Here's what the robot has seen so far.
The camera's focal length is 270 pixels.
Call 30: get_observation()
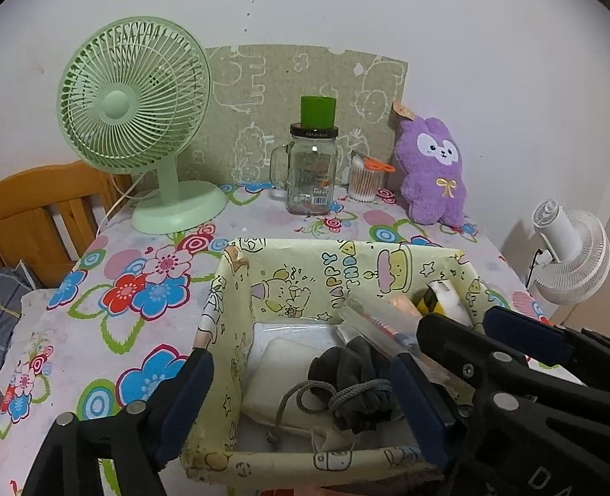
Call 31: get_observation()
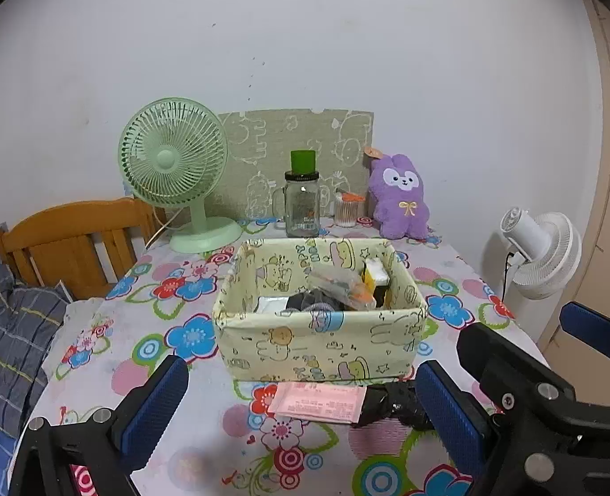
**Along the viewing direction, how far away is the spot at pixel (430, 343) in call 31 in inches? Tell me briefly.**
Looks like 12.3 inches.

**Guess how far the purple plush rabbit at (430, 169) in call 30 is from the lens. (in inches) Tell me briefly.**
16.9 inches or so.

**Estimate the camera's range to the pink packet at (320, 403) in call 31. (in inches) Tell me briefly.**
Depth: 8.8 inches.

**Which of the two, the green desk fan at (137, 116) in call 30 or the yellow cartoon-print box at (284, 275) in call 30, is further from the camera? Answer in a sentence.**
The more distant is the green desk fan.

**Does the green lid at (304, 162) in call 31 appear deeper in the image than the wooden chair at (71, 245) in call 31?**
nope

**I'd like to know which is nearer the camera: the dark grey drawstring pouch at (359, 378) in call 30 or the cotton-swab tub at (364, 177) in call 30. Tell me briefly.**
The dark grey drawstring pouch.

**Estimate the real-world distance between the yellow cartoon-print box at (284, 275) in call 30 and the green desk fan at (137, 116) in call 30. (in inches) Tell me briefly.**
roughly 10.0 inches

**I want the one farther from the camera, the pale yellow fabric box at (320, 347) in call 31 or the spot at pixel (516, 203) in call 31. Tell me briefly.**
Looks like the spot at pixel (516, 203) in call 31.

